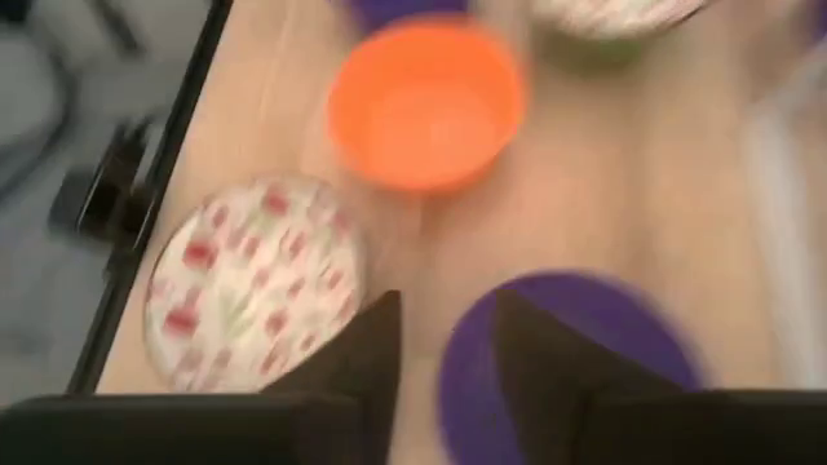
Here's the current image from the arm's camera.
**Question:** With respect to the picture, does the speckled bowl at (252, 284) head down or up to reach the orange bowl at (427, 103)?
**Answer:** Up

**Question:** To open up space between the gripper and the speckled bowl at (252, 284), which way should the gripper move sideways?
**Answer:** Right

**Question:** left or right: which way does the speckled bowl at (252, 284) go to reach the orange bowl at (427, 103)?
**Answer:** Right

